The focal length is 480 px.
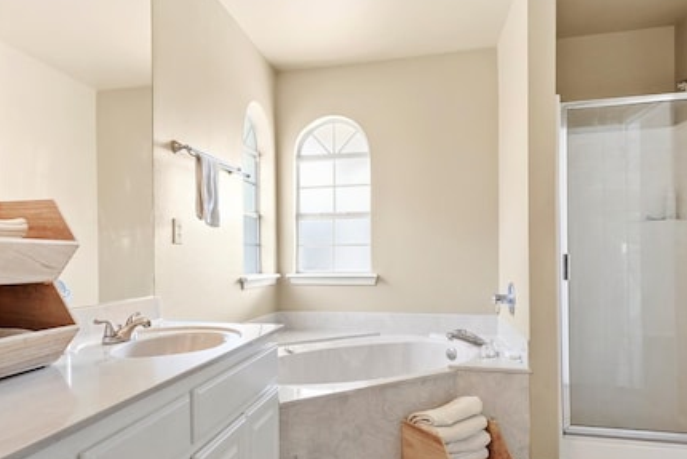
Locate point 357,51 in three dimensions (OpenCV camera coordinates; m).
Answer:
(0.08, -1.23, 3.45)

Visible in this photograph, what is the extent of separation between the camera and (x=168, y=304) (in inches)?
84.3

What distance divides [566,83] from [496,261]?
1266 millimetres

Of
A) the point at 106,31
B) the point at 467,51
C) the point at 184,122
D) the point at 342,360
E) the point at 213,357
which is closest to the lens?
the point at 213,357

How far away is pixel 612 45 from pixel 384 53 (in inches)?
58.3

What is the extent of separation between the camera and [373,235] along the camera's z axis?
141 inches

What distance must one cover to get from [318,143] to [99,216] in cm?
226

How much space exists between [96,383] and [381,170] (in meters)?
2.86

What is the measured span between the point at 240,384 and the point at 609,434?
2.01 m

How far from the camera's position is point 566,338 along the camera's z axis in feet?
8.15

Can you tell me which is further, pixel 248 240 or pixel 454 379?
pixel 248 240

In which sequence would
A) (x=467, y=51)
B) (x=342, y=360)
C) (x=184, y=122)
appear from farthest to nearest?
(x=467, y=51), (x=342, y=360), (x=184, y=122)

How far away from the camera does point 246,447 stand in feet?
4.65

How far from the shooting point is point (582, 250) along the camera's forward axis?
8.63ft

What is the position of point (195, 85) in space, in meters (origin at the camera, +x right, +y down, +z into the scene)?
(-0.76, -0.73, 2.43)

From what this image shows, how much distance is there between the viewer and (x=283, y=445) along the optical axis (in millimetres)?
1853

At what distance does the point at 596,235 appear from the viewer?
265cm

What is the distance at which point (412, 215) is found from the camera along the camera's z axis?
3532 millimetres

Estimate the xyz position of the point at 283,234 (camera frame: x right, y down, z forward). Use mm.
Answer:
(-473, 43, 3676)

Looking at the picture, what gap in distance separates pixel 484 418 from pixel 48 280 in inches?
74.5

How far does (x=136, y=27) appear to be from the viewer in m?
1.92

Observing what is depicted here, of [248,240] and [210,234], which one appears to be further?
[248,240]

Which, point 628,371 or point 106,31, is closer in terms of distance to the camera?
point 106,31
